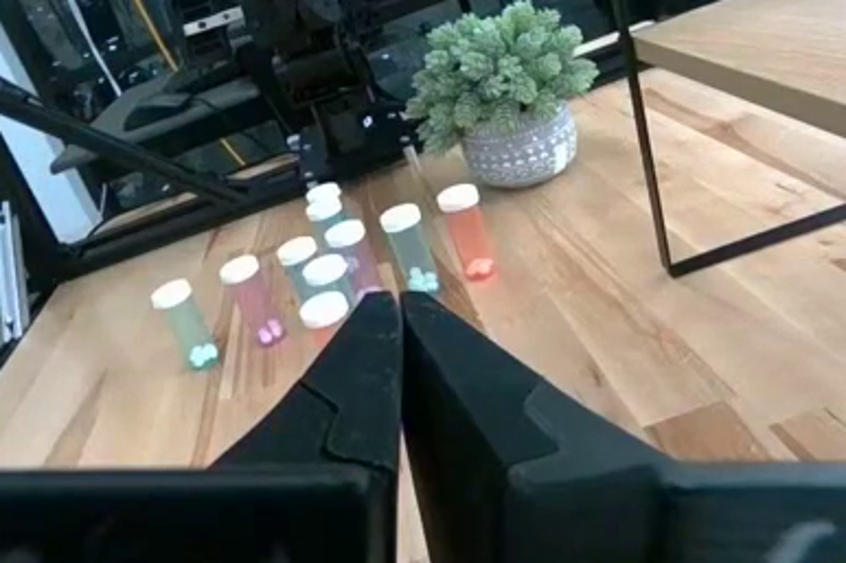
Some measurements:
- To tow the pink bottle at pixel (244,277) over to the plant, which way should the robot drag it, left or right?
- right
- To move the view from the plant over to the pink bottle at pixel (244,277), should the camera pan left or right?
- left
